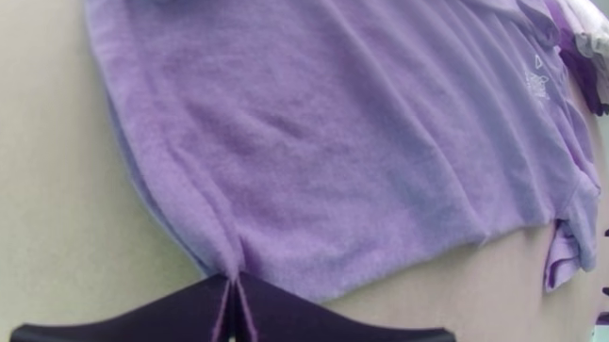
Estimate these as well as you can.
I'd like the distance from the camera to point (58, 285).
a. 91 mm b. 178 mm

a

I want to know how far point (266, 233) is from the camera.
a. 498 mm b. 128 mm c. 201 mm d. 316 mm

b

Which one is closer up, point (469, 183) or point (293, 266)?
a. point (293, 266) b. point (469, 183)

a

What's nearer the camera in this picture, point (467, 47) or point (393, 297)?
a. point (467, 47) b. point (393, 297)

b

